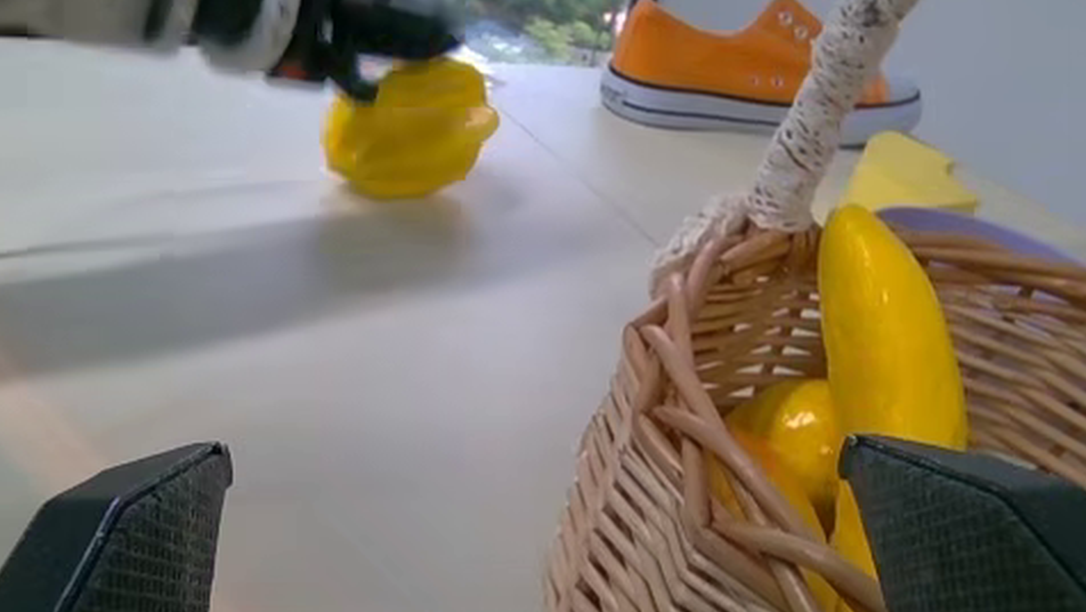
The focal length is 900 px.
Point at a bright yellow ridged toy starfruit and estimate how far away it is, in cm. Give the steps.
Pixel: (407, 145)
Edges: (334, 170), (485, 95)
Apparent size = √((485 - 334)² + (170 - 95)²) = 169 px
True size ≈ 8.4 cm
Depth = focal length × true size / apparent size = 900 × 8.4 / 169 = 44.7 cm
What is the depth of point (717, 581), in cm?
17.2
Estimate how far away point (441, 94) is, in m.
0.430
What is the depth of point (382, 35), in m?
0.396
